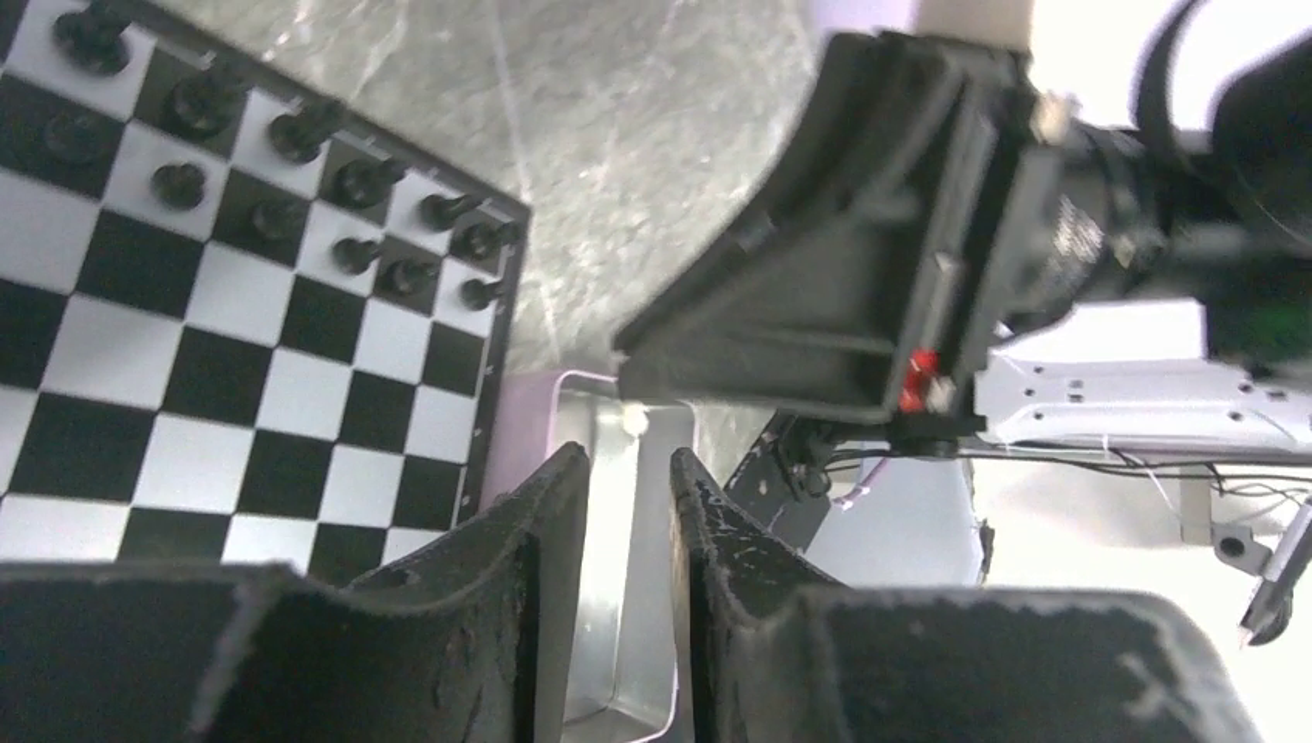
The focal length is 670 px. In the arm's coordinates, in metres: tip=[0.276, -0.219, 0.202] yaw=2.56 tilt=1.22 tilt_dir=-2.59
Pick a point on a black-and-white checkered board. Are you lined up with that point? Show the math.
Black-and-white checkered board: pixel (248, 409)
Where the gripper would land if lowered straight down: (305, 454)
Offset right in the image ≈ -0.022 m
Offset up in the image ≈ 0.018 m
Image right, in the arm's axes = (cos(yaw), sin(yaw)) = (cos(2.56), sin(2.56)) = (-0.836, 0.549)
Image up, in the arm's axes = (-sin(yaw), cos(yaw)) = (-0.549, -0.836)
Move = offset right · image right + offset up · image up = -0.022 · (-0.836, 0.549) + 0.018 · (-0.549, -0.836) = (0.009, -0.027) m
New position = tip + move = (0.276, -0.219) + (0.009, -0.027) = (0.285, -0.246) m
Distance to move = √(0.009² + (-0.027)²) = 0.028 m
Lined up (within 0.02 m)? 0.028 ≥ 0.02, so no
